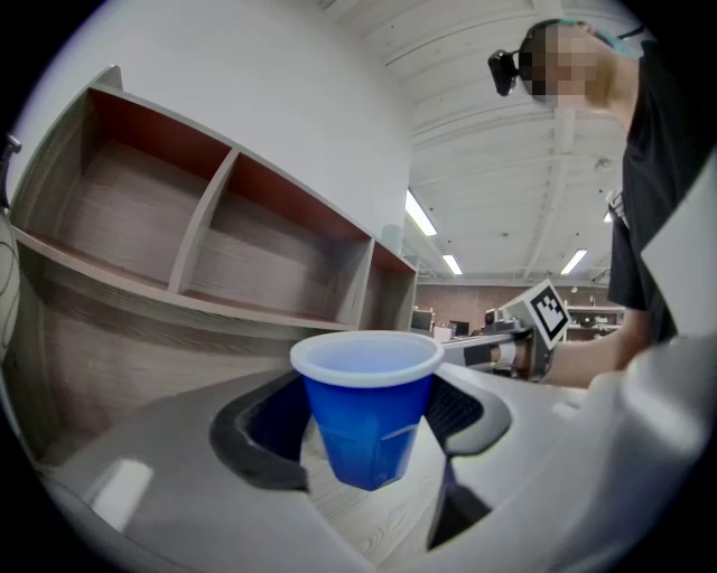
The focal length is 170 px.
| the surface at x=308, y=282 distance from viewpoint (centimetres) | 40.9 |
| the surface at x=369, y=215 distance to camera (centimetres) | 58.3 |
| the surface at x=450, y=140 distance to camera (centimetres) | 128.7 |
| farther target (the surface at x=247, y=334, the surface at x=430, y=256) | surface at x=430, y=256 |
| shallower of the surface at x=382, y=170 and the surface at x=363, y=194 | surface at x=363, y=194 |
